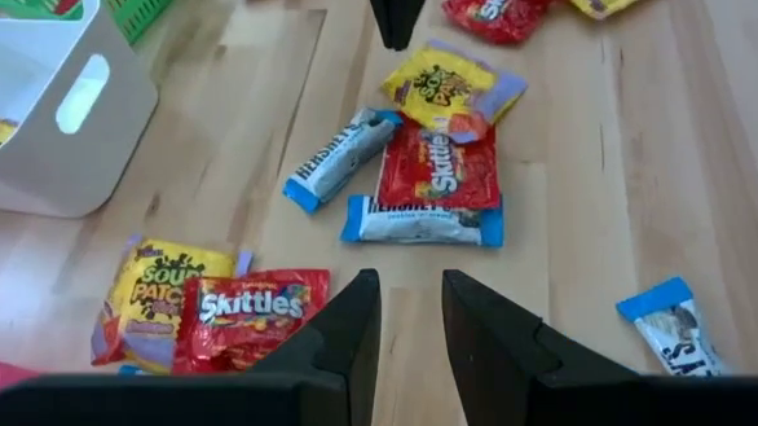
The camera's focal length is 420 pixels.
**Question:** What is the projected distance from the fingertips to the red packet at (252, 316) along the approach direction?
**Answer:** I'd say 9.7 centimeters.

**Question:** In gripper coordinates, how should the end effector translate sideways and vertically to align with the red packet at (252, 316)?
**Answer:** Move the gripper 7.6 centimeters left and 7.4 centimeters down.

